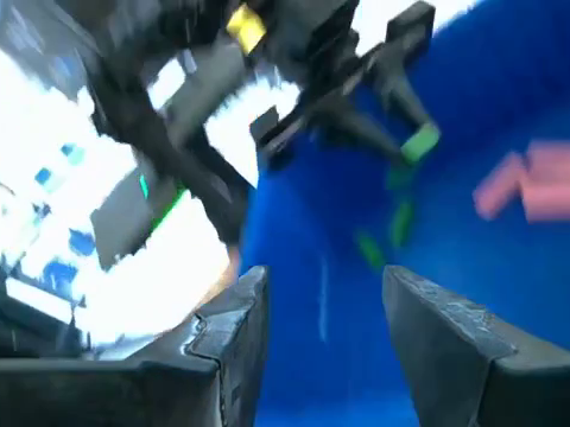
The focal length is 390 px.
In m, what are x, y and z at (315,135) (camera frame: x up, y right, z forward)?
(0.065, 0.025, 0.319)

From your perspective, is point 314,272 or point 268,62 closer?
point 268,62

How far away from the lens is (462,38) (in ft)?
1.533

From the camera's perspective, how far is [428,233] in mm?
555

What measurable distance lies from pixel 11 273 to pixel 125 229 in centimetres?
197.4

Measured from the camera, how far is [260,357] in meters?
0.088

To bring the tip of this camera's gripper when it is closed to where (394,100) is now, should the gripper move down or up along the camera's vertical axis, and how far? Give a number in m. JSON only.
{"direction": "up", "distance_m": 0.110}

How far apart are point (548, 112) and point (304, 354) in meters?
0.457

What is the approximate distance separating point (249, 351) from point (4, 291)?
2.947m

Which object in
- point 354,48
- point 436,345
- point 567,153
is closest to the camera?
point 436,345

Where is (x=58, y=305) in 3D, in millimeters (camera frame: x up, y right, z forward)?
(-643, -1579, 2691)

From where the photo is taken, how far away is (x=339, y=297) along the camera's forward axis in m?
0.585

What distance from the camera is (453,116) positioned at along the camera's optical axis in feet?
1.768

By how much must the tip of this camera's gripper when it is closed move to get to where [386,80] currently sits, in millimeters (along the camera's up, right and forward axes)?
(127, 69, 198)

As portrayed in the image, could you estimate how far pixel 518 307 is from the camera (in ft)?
1.359

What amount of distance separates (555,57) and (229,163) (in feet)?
2.535

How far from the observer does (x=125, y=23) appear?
41.7 cm

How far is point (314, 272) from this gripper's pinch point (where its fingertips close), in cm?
47.4

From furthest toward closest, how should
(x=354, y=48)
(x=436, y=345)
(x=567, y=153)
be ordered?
1. (x=567, y=153)
2. (x=354, y=48)
3. (x=436, y=345)

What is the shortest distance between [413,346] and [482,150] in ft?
1.823

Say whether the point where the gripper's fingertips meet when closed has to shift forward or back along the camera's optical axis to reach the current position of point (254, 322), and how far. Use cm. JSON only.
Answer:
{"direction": "back", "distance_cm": 2.8}

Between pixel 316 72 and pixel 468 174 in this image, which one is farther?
pixel 468 174

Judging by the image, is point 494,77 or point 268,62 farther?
point 494,77

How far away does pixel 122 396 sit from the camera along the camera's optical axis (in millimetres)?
35

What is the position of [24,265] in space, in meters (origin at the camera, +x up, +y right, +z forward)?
(-0.348, -1.754, 2.597)

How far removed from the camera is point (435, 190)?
0.588 metres

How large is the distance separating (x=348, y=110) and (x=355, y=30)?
6.1cm
